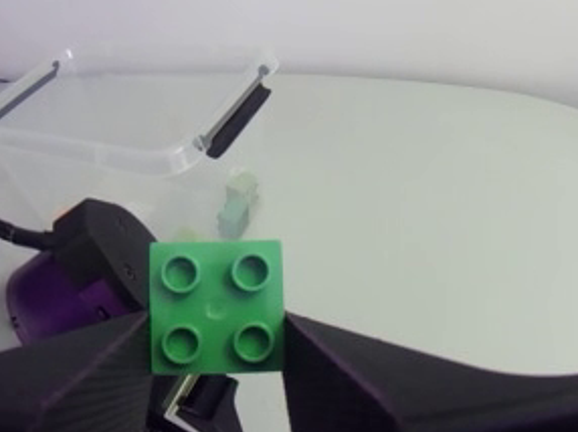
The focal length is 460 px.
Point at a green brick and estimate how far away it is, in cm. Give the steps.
Location: (217, 299)
Opposite edges: (148, 307), (283, 307)
Span in the image = 283 - 148 = 135 px
Real span ≈ 3.3 cm
Depth = focal length · real span / span in the image = 460 · 3.3 / 135 = 11.2 cm
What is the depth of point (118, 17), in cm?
79.5
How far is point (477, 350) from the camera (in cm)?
33.4
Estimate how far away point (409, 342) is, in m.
0.36
